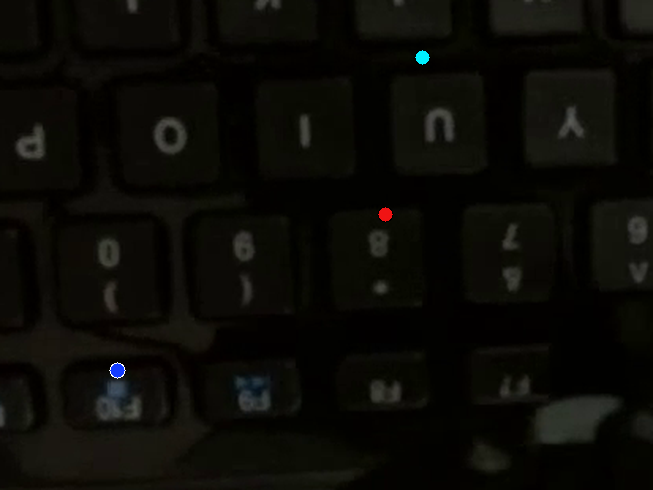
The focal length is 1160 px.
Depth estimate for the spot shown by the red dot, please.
~16.5 centimeters
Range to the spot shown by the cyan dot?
~16.4 centimeters
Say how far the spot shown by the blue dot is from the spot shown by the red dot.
~4.4 centimeters
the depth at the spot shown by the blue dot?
~16.8 centimeters
